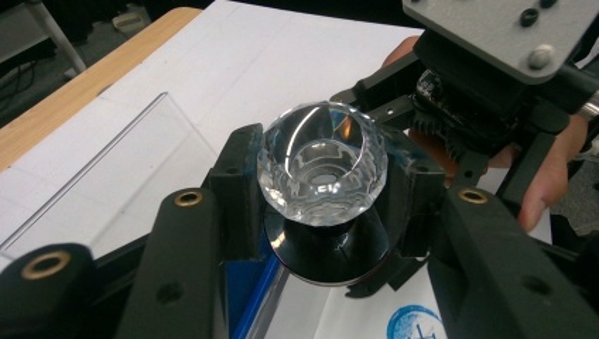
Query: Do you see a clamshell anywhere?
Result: no
Query: nearer the camera? the spot at (x=23, y=273) or the crystal knob
Result: the spot at (x=23, y=273)
